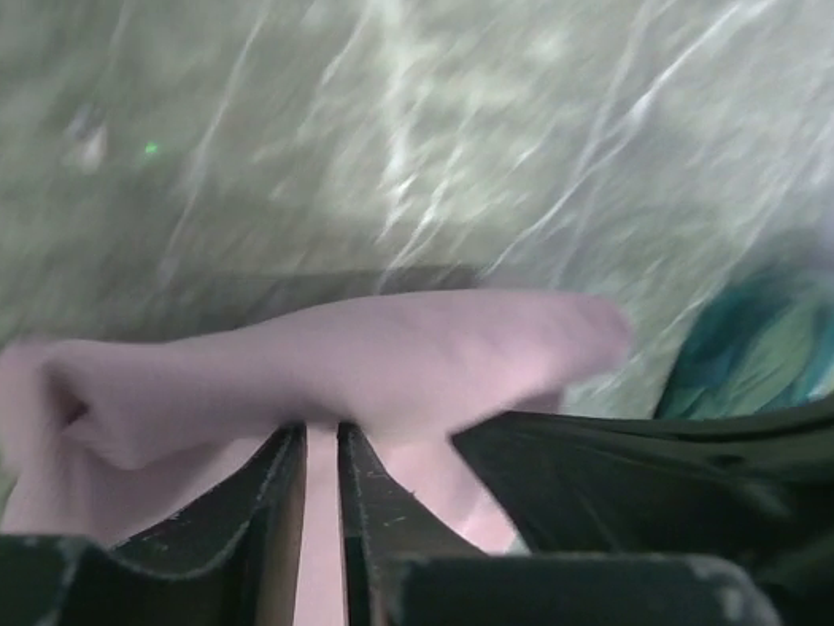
1. does the gripper's pointing line pass within 5 centimeters of the fabric near (321, 431)
Yes
